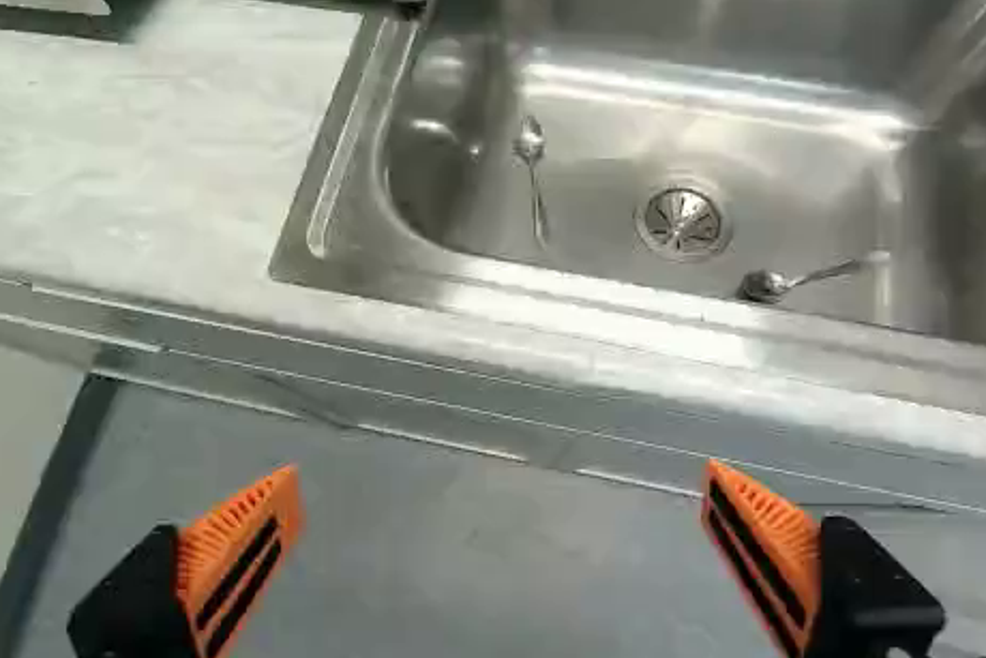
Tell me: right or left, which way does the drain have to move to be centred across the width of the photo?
Left

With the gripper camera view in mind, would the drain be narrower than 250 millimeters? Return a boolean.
True

